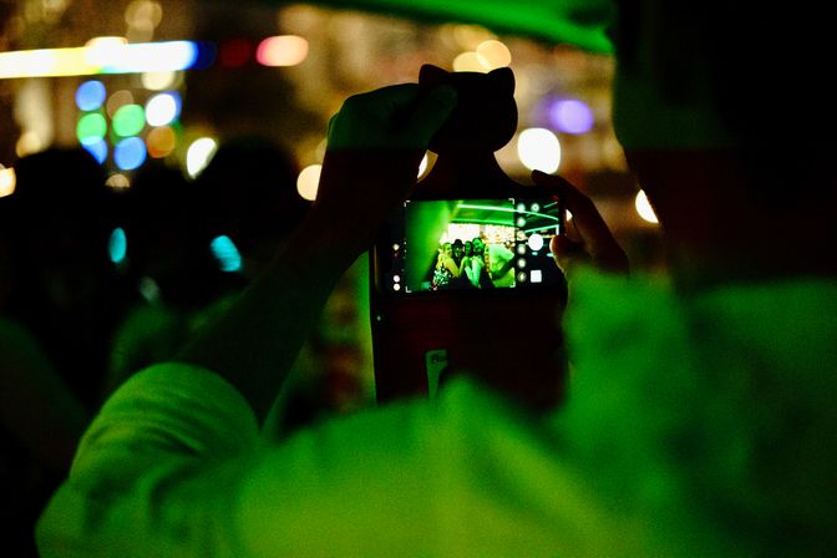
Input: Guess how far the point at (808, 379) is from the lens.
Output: 45.7 cm
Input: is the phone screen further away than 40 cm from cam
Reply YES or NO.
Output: YES
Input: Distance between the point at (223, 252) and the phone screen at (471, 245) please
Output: 45.4 cm
